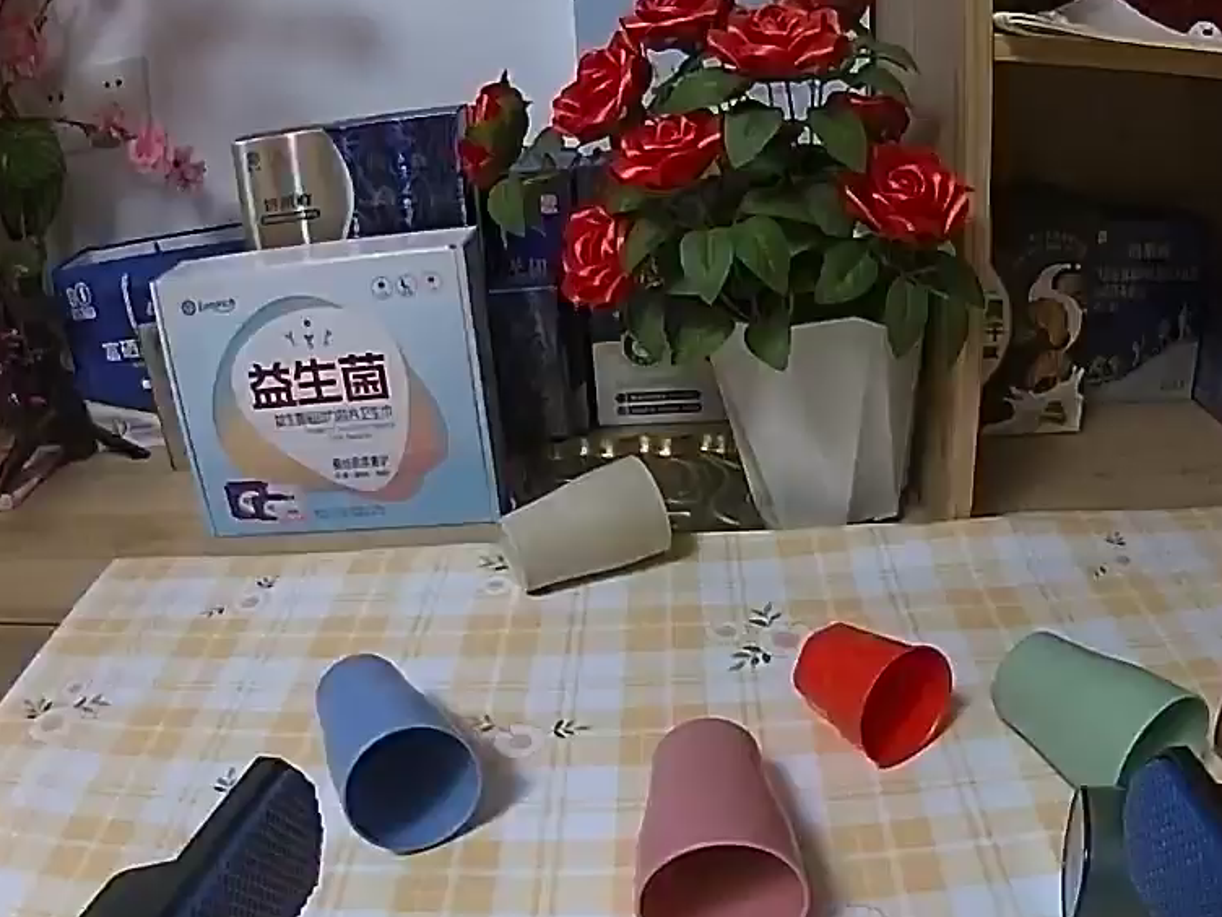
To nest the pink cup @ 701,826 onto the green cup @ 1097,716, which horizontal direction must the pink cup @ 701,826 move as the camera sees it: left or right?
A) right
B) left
A
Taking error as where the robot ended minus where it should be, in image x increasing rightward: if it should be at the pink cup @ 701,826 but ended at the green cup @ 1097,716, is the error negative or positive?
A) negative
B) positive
B
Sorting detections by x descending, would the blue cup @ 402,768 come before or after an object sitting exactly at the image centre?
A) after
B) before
A
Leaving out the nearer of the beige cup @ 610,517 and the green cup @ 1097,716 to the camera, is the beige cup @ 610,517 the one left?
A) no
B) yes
B
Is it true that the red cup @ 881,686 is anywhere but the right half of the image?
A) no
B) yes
A
